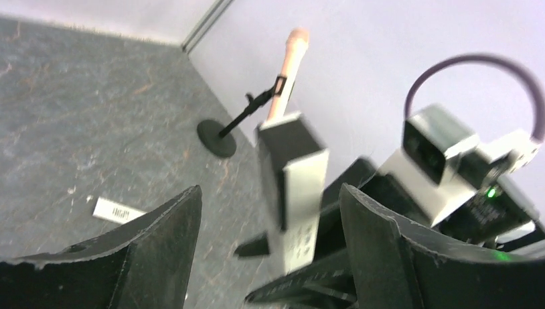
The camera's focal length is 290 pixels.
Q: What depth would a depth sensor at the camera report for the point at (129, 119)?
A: 56.3 cm
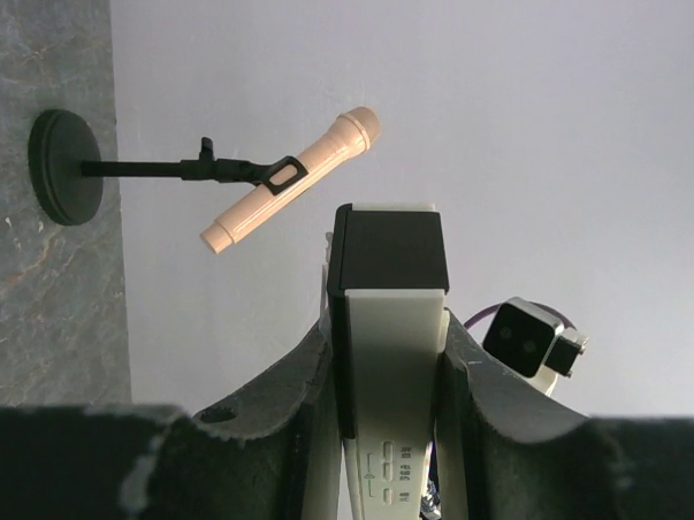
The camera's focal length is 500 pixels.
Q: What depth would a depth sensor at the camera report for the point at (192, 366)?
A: 75.5 cm
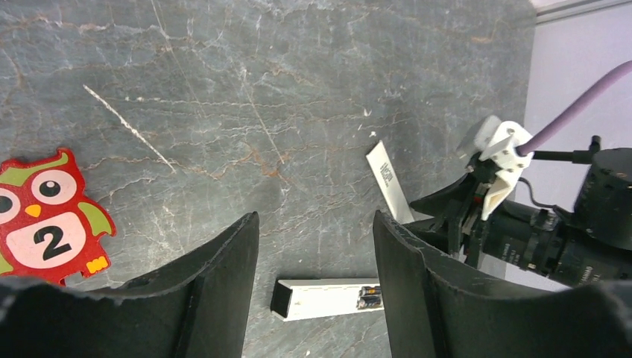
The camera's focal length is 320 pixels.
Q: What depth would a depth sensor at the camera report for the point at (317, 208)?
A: 30.5 cm
